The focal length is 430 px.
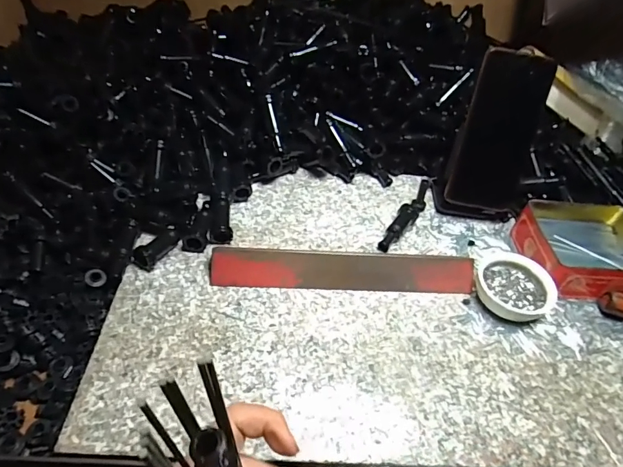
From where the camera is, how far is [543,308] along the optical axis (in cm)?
41.1

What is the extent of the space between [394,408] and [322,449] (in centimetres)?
6.7

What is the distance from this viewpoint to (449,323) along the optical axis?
0.408 m

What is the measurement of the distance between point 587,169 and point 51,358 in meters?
0.610

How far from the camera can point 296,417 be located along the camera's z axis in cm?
33.2

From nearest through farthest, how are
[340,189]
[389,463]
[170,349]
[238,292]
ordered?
1. [389,463]
2. [170,349]
3. [238,292]
4. [340,189]

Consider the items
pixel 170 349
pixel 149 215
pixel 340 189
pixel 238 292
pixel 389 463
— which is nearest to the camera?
pixel 389 463

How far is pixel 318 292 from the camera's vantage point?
418 mm

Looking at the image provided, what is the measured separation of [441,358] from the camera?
0.380 m

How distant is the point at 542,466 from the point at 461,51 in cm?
54.7

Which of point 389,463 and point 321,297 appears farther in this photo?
point 321,297

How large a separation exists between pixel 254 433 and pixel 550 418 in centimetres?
26.4

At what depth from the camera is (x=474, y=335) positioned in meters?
0.402

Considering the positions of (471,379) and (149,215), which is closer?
(471,379)

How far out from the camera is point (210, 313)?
0.389 m

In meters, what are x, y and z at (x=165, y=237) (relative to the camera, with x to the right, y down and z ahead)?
(-0.148, 0.004, 0.431)

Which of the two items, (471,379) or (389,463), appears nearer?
(389,463)

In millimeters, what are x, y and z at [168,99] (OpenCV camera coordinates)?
(-171, -160, 508)

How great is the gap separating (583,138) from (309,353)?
1.675 feet

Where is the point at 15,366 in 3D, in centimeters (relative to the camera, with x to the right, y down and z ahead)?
(-24.2, 10.9, 34.9)

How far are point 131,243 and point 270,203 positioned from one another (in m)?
0.158

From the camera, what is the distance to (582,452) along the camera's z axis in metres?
0.335

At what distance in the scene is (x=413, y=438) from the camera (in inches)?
12.92
